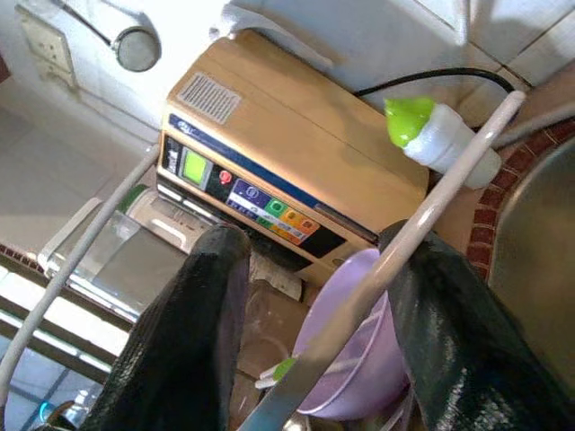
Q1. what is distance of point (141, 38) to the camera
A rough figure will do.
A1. ~49 cm

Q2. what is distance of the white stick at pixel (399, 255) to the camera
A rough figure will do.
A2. ~8 cm

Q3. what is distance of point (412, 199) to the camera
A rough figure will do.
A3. ~35 cm

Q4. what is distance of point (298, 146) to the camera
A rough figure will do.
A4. ~33 cm

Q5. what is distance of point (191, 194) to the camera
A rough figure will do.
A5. ~45 cm

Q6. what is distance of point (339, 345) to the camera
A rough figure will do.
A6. ~7 cm

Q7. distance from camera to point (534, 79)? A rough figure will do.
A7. ~32 cm

